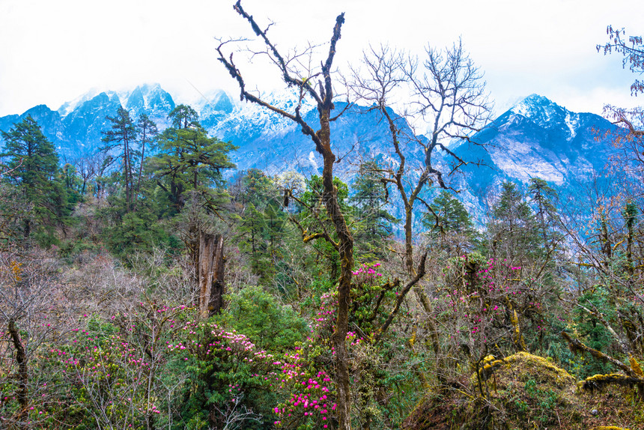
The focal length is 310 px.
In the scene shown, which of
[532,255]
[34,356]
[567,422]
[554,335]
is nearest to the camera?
[567,422]

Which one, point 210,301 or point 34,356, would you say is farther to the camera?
point 210,301

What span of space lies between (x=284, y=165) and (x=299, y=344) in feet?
14.5

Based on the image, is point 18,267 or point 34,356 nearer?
point 34,356

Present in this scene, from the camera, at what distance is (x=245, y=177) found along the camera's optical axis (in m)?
35.7

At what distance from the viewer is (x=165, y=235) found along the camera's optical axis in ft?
71.9

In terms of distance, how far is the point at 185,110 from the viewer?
89.8 feet

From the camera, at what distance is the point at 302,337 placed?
924cm

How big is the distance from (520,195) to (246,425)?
2172 cm

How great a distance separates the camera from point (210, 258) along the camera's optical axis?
11102 mm

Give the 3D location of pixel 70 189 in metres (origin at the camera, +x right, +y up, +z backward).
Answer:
(-26.09, 2.61, -32.34)

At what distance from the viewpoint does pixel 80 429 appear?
6656 millimetres

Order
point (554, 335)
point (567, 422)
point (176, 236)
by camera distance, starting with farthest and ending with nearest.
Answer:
point (176, 236)
point (554, 335)
point (567, 422)

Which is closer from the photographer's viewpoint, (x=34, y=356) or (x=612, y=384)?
(x=612, y=384)

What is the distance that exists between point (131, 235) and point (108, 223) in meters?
6.29

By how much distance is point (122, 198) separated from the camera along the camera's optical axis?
26000 mm

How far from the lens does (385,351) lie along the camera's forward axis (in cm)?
751

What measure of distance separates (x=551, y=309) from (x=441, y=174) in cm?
623

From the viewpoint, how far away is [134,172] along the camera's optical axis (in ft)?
113

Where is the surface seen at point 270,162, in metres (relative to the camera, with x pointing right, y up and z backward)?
(-1.19, 1.20, -7.20)

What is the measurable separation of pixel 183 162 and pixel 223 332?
16.8m

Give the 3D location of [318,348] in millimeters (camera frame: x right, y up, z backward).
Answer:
(-75, -2964, -6906)

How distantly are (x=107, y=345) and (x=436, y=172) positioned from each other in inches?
393
